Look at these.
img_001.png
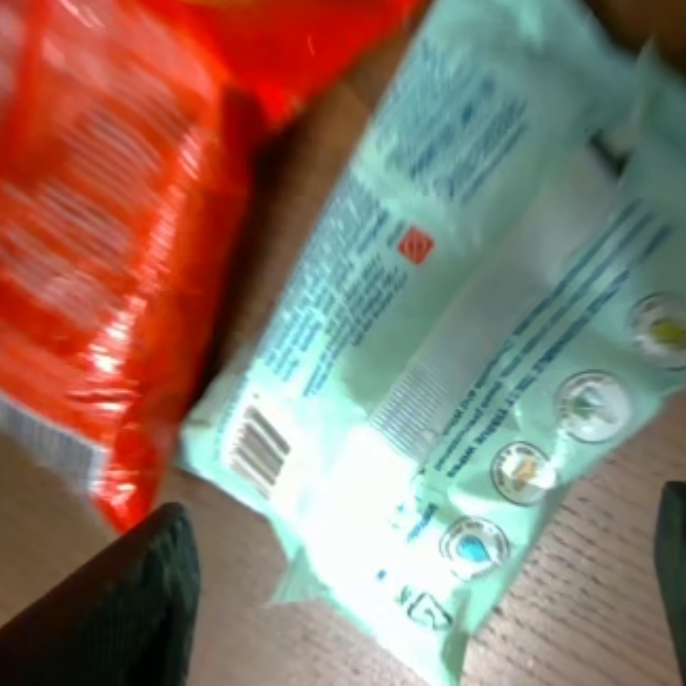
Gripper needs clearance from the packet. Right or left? Right.
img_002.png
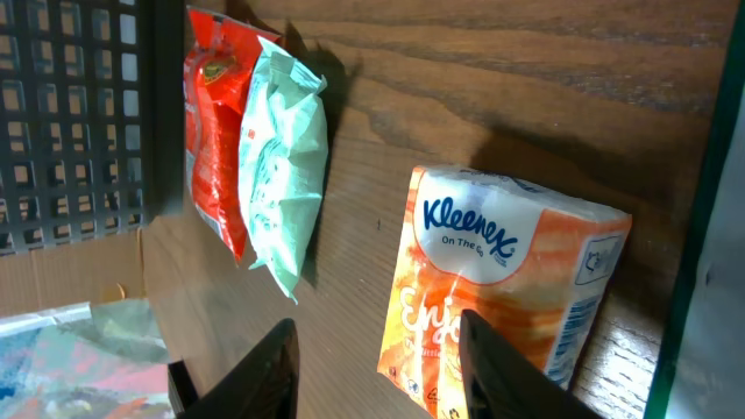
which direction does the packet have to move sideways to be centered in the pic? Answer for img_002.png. Left.
